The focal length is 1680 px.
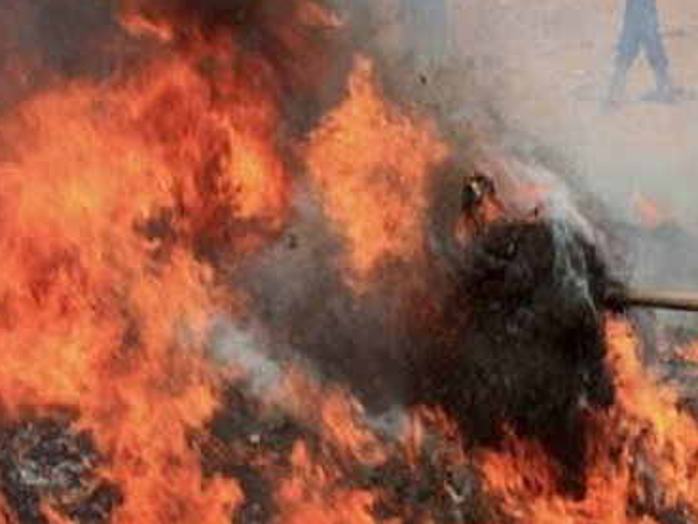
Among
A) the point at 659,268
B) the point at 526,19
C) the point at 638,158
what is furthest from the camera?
the point at 526,19

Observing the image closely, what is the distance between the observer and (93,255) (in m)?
6.07

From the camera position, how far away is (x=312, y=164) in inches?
244

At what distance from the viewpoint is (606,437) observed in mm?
5809

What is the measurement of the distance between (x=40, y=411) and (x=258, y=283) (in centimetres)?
87

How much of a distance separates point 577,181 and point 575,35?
10.8m

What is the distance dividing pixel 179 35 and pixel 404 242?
4.16 ft

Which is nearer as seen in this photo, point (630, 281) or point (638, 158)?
point (630, 281)

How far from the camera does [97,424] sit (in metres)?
5.76

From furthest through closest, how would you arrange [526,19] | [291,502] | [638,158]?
1. [526,19]
2. [638,158]
3. [291,502]

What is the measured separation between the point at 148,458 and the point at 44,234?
3.36ft

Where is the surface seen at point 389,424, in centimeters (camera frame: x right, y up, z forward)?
(14, -55, 577)

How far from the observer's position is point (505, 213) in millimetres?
5698

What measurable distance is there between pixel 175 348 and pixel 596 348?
4.79 ft

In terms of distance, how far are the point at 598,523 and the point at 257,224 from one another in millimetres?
1629

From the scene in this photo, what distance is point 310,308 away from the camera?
19.4 feet

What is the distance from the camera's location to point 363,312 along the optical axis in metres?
5.85

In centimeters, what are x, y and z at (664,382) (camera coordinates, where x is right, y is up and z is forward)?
(119, -46, 634)

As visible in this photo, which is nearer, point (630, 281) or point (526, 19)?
point (630, 281)

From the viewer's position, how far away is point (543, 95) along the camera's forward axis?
14.3 metres

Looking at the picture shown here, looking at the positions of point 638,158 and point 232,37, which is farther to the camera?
point 638,158

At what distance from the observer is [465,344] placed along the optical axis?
5736 millimetres

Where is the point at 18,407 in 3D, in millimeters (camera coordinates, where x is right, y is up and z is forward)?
(-1134, -495, 5842)
